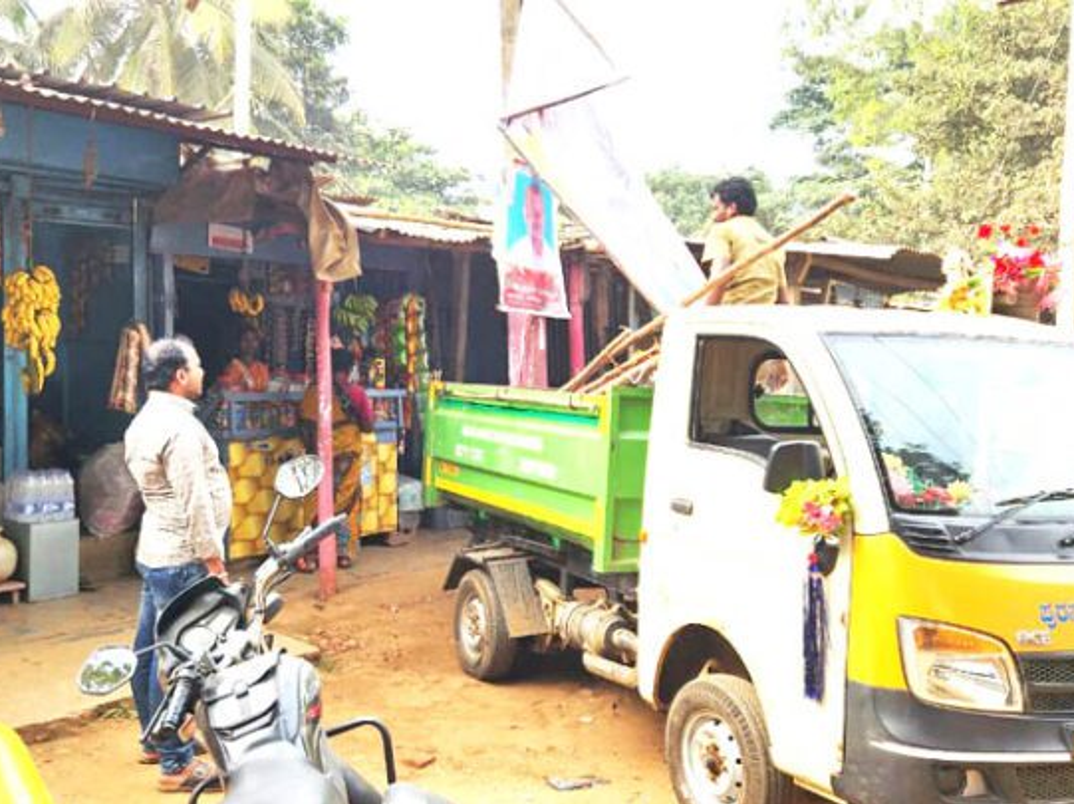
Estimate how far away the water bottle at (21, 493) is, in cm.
740.2
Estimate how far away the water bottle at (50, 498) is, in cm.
746.5
